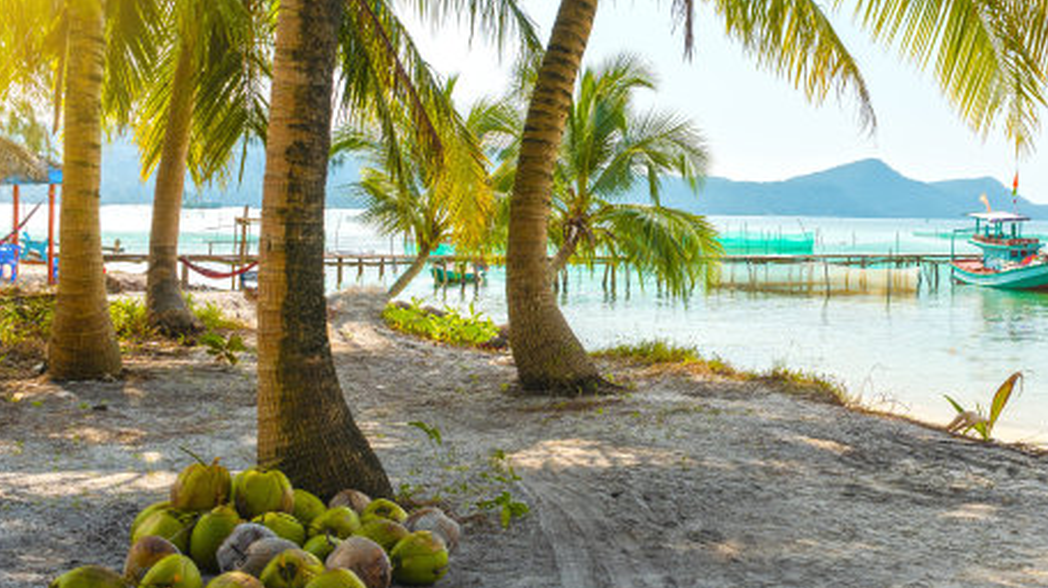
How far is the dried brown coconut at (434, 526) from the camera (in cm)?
391.2
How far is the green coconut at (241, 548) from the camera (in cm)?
322.5
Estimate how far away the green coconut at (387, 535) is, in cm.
355.9
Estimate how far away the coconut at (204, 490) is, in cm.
355.5
